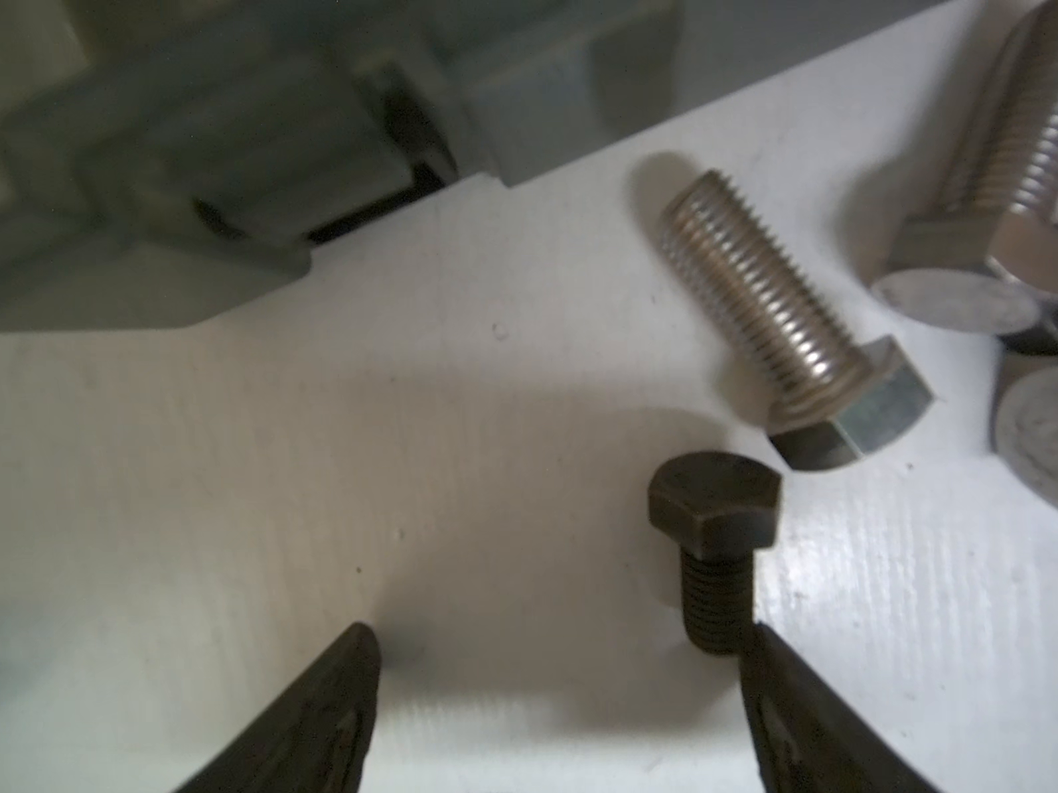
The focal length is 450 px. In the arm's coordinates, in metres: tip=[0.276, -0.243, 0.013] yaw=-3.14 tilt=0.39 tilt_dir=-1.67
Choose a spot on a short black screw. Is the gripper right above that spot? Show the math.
Short black screw: pixel (711, 545)
Going straight down, the gripper lands at: (562, 641)
Gap right in the picture ≈ 0.024 m
Gap up in the picture ≈ 0.029 m
Picture right, in the arm's axes = (cos(yaw), sin(yaw)) = (cos(-3.14), sin(-3.14)) = (-1.000, -0.002)
Picture up, in the arm's axes = (-sin(yaw), cos(yaw)) = (0.002, -1.000)
Move = gap right × picture right + gap up × picture up = 0.024 × (-1.000, -0.002) + 0.029 × (0.002, -1.000) = (-0.024, -0.029) m
Goal = tip + move = (0.276, -0.243) + (-0.024, -0.029) = (0.252, -0.272) m
Length of the move = √((-0.024)² + (-0.029)²) = 0.038 m
Lined up (within 0.02 m)? 0.038 ≥ 0.02, so no
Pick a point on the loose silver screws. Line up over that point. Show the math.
Loose silver screws: pixel (774, 303)
Going straight down, the gripper lands at: (562, 641)
Gap right in the picture ≈ 0.035 m
Gap up in the picture ≈ 0.067 m
Picture right, in the arm's axes = (cos(yaw), sin(yaw)) = (cos(-3.14), sin(-3.14)) = (-1.000, -0.002)
Picture up, in the arm's axes = (-sin(yaw), cos(yaw)) = (0.002, -1.000)
Move = gap right × picture right + gap up × picture up = 0.035 × (-1.000, -0.002) + 0.067 × (0.002, -1.000) = (-0.035, -0.067) m
Goal = tip + move = (0.276, -0.243) + (-0.035, -0.067) = (0.241, -0.310) m
Length of the move = √((-0.035)² + (-0.067)²) = 0.076 m
Lined up to begin with (within 0.02 m)? 0.076 ≥ 0.02, so no
